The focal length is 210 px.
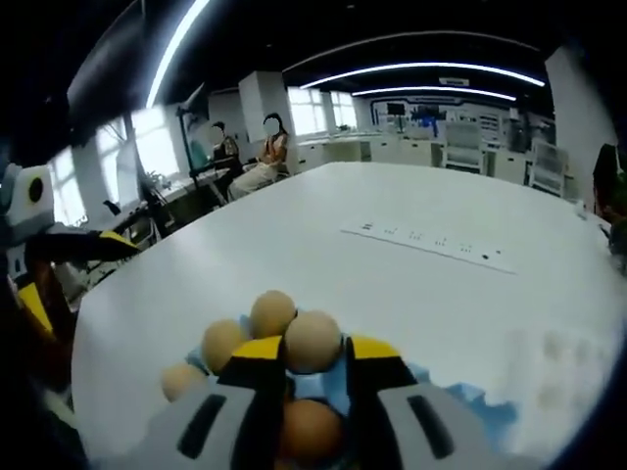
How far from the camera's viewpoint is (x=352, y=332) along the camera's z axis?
17.7 cm

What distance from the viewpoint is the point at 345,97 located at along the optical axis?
5.636 meters

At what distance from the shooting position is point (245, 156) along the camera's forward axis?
434.9 cm

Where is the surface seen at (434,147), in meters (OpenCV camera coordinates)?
(1.322, -1.067, 1.851)

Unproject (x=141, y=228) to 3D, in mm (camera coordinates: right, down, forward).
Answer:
(-1853, -148, 1597)

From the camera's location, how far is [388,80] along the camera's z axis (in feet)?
15.417

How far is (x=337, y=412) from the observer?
9.1 cm

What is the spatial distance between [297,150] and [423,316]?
11.453ft

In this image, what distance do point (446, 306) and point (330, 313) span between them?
0.123 meters

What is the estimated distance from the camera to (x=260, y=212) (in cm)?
49.6

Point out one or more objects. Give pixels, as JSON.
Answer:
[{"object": "egg tray", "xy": [498, 415]}]

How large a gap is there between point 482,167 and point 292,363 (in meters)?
2.427

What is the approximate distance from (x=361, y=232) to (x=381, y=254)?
0.230 feet

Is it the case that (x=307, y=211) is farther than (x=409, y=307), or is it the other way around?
(x=307, y=211)

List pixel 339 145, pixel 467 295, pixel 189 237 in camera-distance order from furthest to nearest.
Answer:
pixel 339 145 → pixel 189 237 → pixel 467 295

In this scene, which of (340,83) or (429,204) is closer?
(429,204)

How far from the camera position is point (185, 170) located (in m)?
3.461

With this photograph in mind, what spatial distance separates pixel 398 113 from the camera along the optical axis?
4.206 meters
